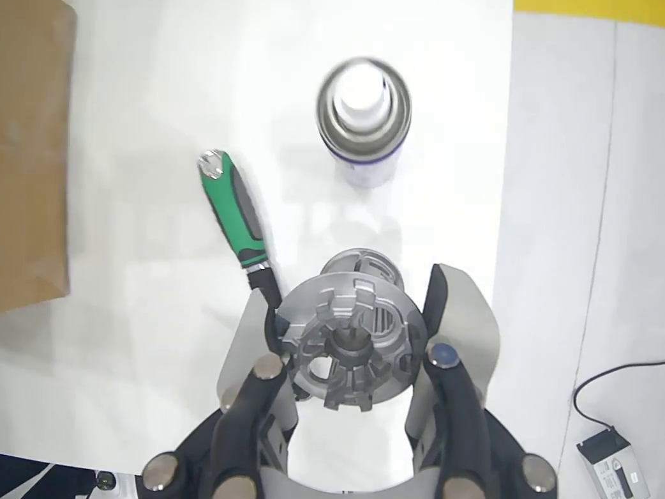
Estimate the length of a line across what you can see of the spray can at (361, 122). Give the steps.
True span ≈ 4.3 cm
Edges: (317, 122), (410, 122)
Span in the image = 410 - 317 = 93 px
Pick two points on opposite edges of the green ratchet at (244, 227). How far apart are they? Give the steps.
True span ≈ 2.6 cm
Edges: (225, 236), (258, 222)
Span in the image = √((258 - 225)² + (236 - 222)²) = 36 px
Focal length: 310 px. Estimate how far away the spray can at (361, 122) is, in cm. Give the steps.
Distance = focal length · true span / span in the image = 310 · 4.3 / 93 = 14.3 cm
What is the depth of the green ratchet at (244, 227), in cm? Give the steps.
Distance = focal length · true span / span in the image = 310 · 2.6 / 36 = 22.4 cm
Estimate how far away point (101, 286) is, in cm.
26.5
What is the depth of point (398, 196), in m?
0.237
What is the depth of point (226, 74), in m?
0.230
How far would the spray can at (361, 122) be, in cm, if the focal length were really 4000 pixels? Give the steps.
Distance = focal length · true span / span in the image = 4000 · 4.3 / 93 = 184.9 cm
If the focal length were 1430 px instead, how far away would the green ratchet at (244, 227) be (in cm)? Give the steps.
Distance = focal length · true span / span in the image = 1430 · 2.6 / 36 = 103.3 cm
